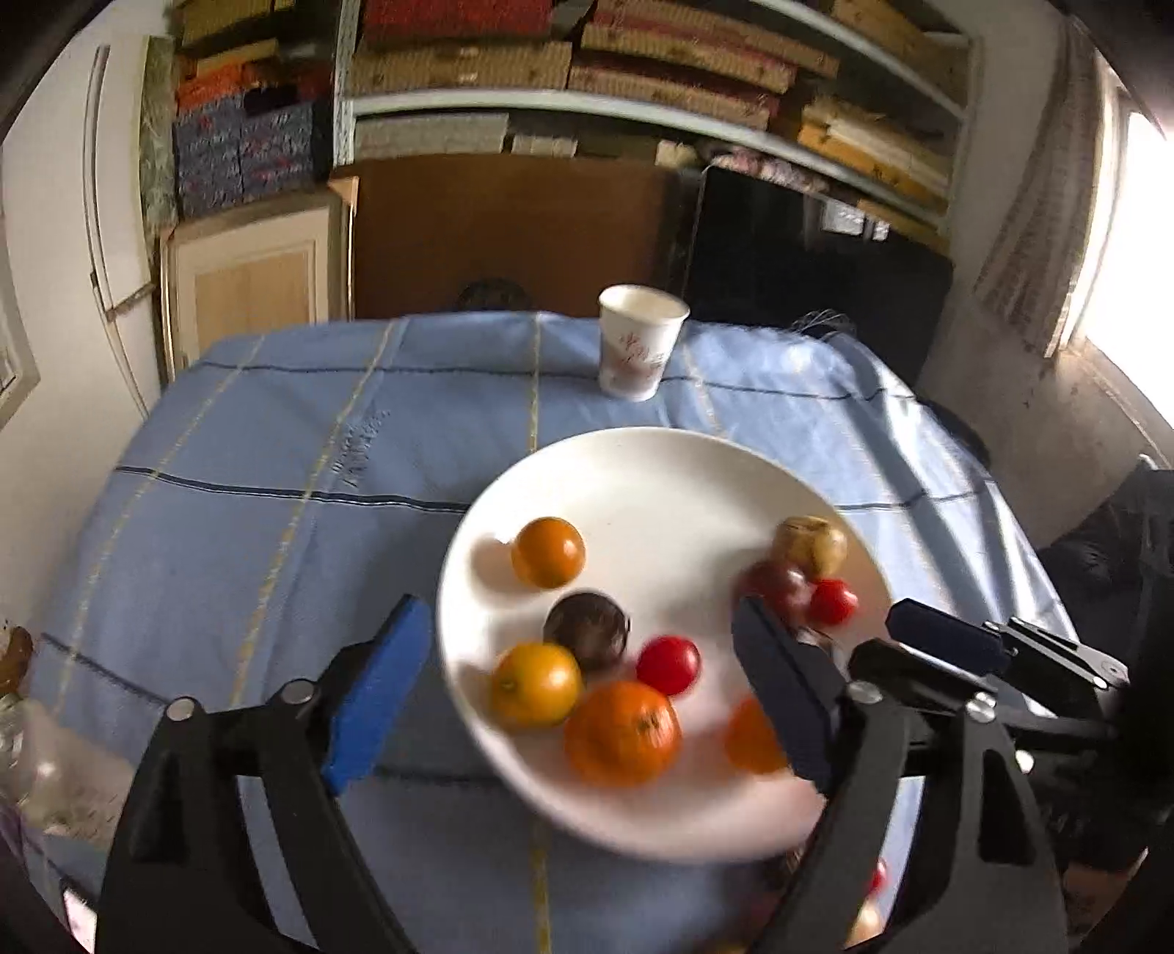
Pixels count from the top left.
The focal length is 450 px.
Is the claim 'the dark fruit seen at x=588, y=624 is nearer the camera than the paper cup' false?
No
If a robot cleared objects in order of distance from the camera, farthest first, would the paper cup be cleared before the dark fruit seen at x=588, y=624?
Yes
Suppose a haze effect is added that grows stronger toward the top of the picture; which of the paper cup or the small orange fruit seen at x=621, y=737 looks hazier?
The paper cup
